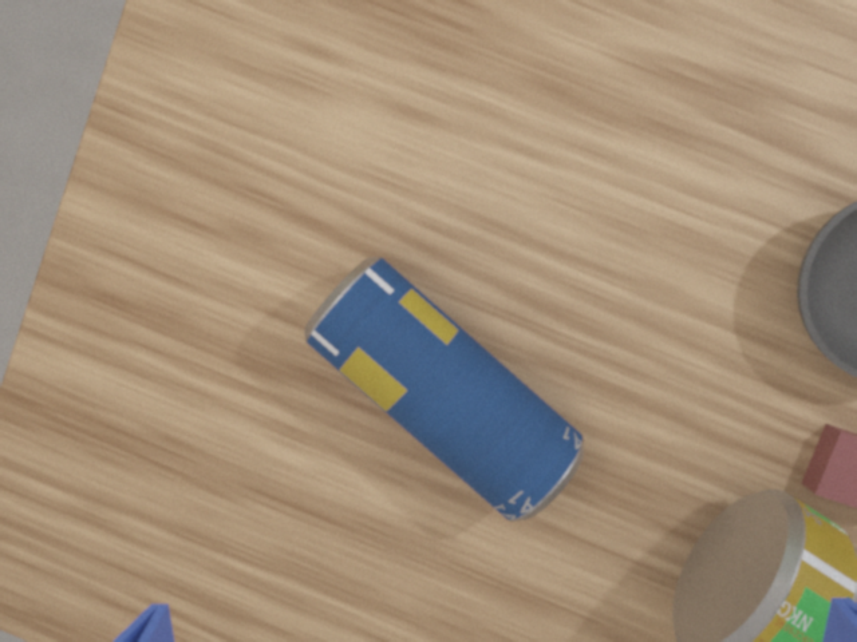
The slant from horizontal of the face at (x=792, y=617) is 7 deg.
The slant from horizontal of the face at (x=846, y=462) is 0 deg.
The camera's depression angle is 82 deg.
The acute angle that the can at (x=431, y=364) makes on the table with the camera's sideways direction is 41 deg.
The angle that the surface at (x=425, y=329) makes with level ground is 42 deg.
